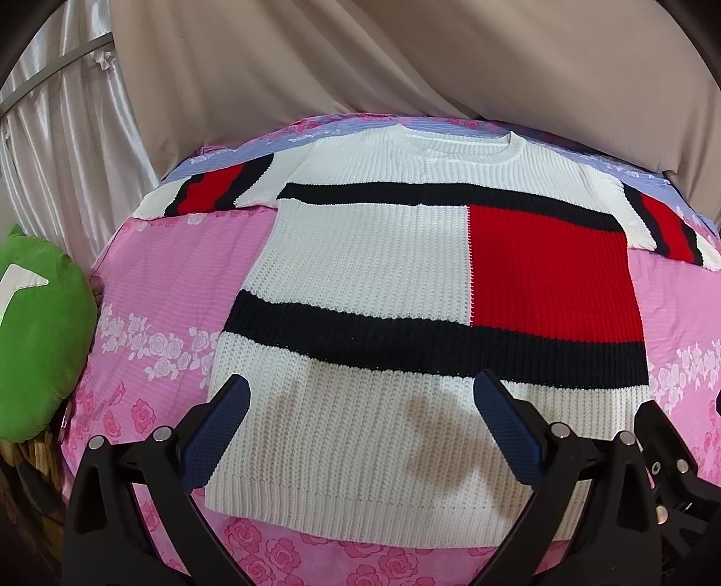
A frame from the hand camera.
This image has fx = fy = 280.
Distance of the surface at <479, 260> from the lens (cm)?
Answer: 25.2 centimeters.
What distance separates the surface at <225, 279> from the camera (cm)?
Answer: 28.3 centimeters.
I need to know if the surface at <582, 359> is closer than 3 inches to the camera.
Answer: No.
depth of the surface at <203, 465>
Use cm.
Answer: 6.5 centimeters.
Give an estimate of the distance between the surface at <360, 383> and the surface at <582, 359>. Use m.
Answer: 0.198 meters.
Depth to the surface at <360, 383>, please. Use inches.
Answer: 7.9 inches.
